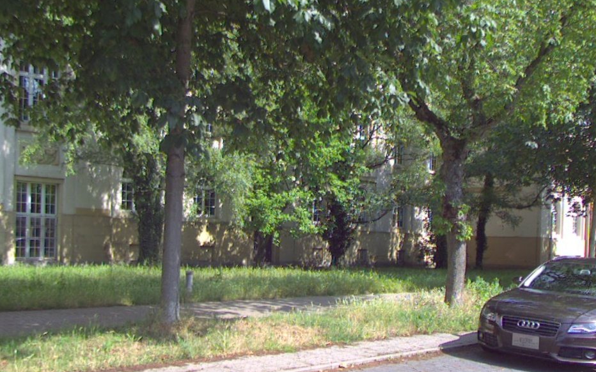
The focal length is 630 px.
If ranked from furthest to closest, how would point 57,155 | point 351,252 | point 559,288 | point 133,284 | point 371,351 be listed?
point 351,252
point 57,155
point 133,284
point 559,288
point 371,351

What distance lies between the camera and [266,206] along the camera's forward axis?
981 inches

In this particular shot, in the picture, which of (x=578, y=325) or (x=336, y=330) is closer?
(x=578, y=325)

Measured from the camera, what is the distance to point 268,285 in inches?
587

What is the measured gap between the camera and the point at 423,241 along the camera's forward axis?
135ft

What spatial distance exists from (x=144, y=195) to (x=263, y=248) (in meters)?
7.52

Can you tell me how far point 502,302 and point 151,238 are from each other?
707 inches

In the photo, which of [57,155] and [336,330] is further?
[57,155]

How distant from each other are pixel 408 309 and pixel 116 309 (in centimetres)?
556

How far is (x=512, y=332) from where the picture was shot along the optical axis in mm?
8453

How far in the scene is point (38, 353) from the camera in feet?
22.5

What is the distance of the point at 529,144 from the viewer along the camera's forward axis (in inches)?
792

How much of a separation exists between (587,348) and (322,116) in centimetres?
487

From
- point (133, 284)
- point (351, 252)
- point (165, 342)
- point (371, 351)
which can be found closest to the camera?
point (165, 342)

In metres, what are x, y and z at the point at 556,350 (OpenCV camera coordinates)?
(3.21, 1.98, 8.04)

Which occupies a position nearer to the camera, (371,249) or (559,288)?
(559,288)

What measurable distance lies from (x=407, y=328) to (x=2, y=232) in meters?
17.9

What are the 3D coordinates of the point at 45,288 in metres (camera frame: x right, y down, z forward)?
(-5.46, 2.11, 13.16)

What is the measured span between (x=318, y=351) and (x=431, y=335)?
2671mm

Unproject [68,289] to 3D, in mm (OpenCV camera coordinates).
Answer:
(-4771, 2048, 12682)

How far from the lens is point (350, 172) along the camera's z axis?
3404 centimetres

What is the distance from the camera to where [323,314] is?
35.6 ft

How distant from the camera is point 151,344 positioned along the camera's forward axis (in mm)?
7818
